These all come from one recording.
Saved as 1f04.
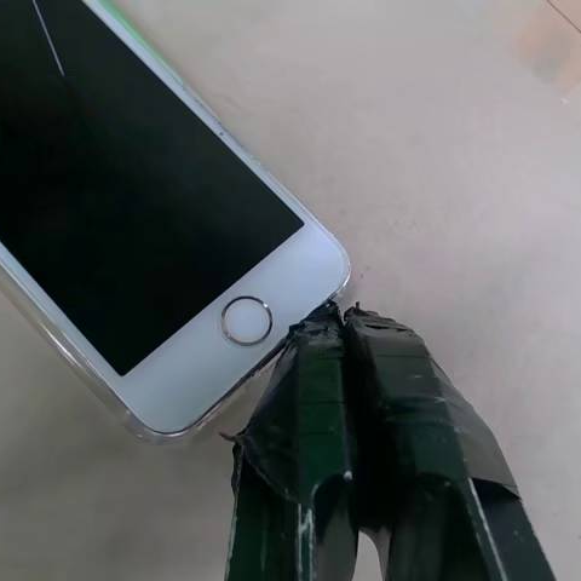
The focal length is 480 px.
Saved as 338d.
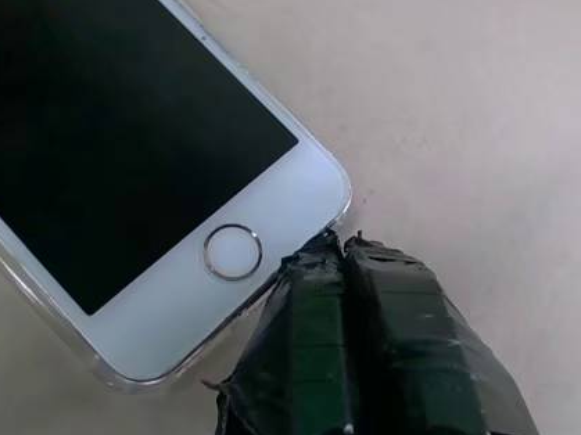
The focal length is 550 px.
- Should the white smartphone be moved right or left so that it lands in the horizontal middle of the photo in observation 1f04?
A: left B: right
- B
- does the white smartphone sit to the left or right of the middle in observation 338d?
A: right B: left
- B
